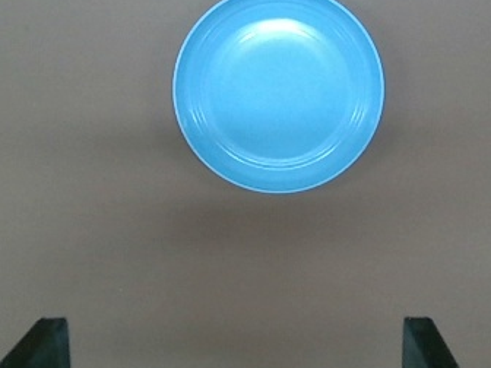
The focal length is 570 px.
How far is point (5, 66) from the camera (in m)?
0.55
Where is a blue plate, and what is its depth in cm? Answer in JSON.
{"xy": [279, 88], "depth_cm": 55.2}
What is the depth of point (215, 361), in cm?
60.6
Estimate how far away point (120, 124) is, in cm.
56.1
